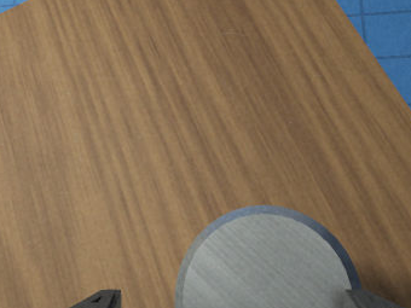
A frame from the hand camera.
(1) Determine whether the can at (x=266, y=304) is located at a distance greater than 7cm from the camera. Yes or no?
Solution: Yes.
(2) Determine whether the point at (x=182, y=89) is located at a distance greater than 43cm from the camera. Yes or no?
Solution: No.
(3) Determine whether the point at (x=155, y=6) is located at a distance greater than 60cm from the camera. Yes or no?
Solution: No.
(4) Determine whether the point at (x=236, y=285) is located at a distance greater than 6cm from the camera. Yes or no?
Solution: Yes.
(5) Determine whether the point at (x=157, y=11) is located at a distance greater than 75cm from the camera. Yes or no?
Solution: No.
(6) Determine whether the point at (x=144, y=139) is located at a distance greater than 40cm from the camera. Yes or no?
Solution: No.
